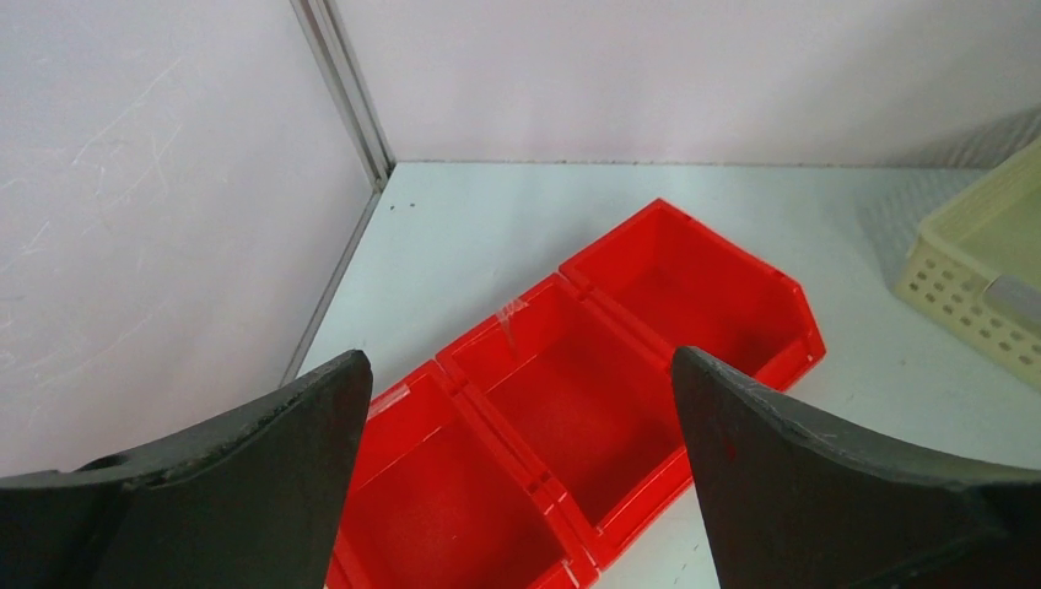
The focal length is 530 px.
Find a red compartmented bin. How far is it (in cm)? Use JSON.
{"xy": [674, 281], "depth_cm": 49.2}
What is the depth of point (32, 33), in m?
0.307
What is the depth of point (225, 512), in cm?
7.9
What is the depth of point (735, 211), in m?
0.554
